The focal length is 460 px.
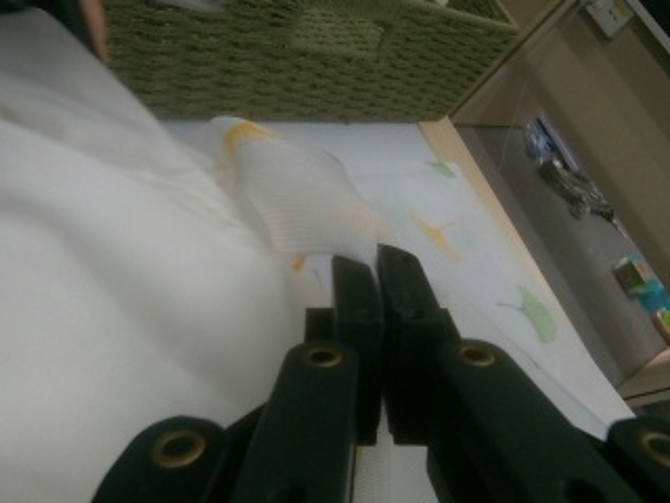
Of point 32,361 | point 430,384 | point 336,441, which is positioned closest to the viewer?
point 336,441

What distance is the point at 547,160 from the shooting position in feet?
5.581

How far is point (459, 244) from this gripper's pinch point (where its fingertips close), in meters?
0.310

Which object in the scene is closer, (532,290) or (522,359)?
(522,359)

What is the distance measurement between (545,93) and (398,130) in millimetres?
1186

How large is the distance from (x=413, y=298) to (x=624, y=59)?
4.746ft

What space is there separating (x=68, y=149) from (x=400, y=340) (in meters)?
0.185

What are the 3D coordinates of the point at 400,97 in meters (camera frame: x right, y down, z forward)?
(0.059, -0.139, 0.412)

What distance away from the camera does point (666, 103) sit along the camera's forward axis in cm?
114.4

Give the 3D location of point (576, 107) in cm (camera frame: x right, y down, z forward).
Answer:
(70.2, -41.7, 132.5)

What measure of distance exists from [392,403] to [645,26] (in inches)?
57.21

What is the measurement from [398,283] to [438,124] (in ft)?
1.393

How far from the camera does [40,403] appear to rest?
0.172 metres

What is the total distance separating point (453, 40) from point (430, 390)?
369mm

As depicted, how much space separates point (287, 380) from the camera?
0.066 m

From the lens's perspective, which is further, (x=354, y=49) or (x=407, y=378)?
(x=354, y=49)

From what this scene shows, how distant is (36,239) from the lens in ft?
0.632

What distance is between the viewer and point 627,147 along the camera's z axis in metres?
1.223

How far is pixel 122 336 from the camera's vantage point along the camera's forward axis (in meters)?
0.199

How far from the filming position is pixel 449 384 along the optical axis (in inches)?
2.59

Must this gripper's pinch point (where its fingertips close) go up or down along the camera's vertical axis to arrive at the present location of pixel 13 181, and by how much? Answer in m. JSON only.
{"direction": "up", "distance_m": 0.036}

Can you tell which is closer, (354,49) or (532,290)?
(354,49)

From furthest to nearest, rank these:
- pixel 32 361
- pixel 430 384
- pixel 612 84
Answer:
pixel 612 84
pixel 32 361
pixel 430 384

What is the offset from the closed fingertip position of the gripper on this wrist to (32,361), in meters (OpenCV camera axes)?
(-0.128, 0.037, 0.066)

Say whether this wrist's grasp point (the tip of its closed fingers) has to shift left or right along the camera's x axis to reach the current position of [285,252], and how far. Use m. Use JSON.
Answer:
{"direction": "left", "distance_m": 0.026}

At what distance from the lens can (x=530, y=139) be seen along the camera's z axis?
174.6 cm

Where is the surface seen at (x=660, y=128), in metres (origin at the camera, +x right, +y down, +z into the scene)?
(0.826, -0.311, 1.160)
